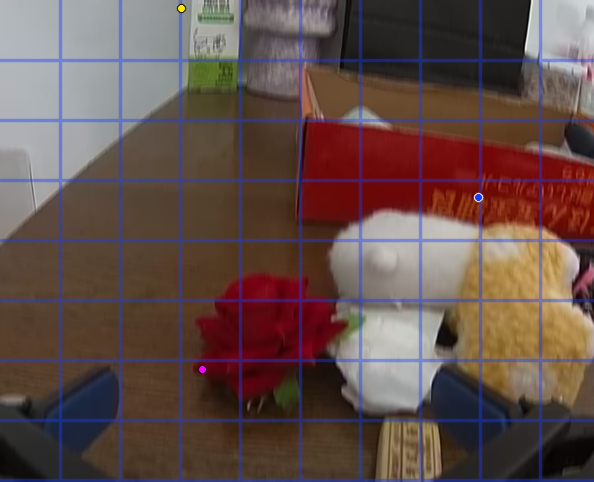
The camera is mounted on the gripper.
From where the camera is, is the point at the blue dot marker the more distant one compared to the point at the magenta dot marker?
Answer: yes
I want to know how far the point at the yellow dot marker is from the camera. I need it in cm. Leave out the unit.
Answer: 73.6
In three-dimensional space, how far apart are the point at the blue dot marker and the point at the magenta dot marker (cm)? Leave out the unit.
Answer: 22.7
